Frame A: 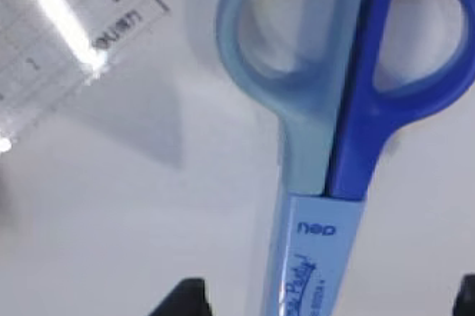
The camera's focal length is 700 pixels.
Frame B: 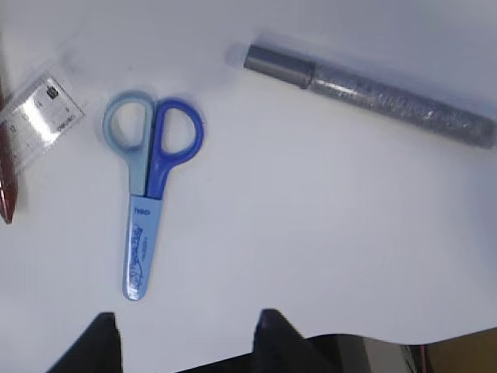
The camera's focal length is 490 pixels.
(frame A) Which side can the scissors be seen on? right
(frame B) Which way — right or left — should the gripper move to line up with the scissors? left
